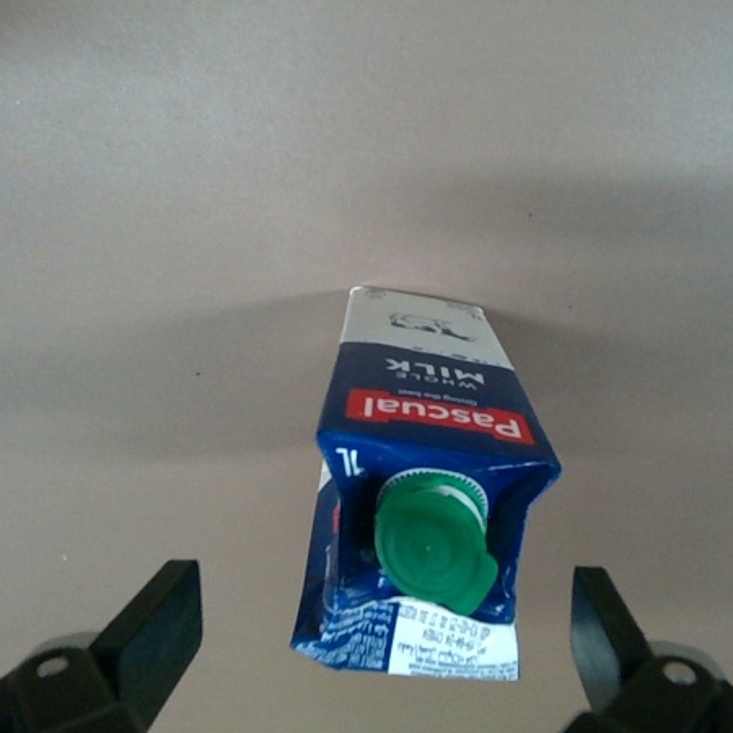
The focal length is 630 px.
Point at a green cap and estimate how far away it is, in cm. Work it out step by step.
Pixel: (432, 536)
Edge pixels: (429, 471), (440, 607)
Apparent size = sqrt((440 - 429)^2 + (607 - 471)^2) = 136 px
True size: about 3.6 cm
Depth = focal length * true size / apparent size = 630 * 3.6 / 136 = 16.7 cm
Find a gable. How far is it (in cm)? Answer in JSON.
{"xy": [383, 649], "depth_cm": 18.0}
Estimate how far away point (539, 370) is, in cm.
37.3
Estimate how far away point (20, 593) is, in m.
0.402
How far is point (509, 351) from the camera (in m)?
0.369
